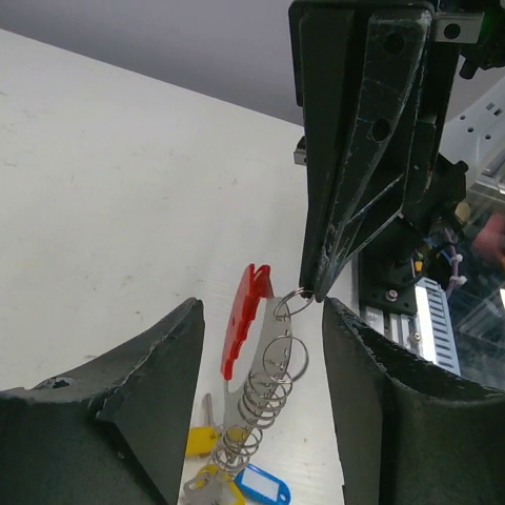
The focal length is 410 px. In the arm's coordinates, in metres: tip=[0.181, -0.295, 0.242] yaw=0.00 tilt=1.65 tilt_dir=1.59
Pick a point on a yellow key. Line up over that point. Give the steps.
Yellow key: pixel (202, 441)
Going straight down, the gripper lands at: (193, 482)
Gap right in the image ≈ 0.002 m
Gap up in the image ≈ 0.026 m
Image right, in the arm's axes = (cos(yaw), sin(yaw)) = (cos(0.00), sin(0.00)) = (1.000, 0.000)
Image up, in the arm's axes = (-sin(yaw), cos(yaw)) = (0.000, 1.000)
Move = gap right * image right + gap up * image up = 0.002 * (1.000, 0.000) + 0.026 * (0.000, 1.000) = (0.002, 0.026) m
Goal = tip + move = (0.181, -0.295) + (0.002, 0.026) = (0.183, -0.269) m
Length of the move = sqrt(0.002^2 + 0.026^2) = 0.026 m
Lined up to begin with (within 0.02 m)? 0.026 >= 0.02, so no
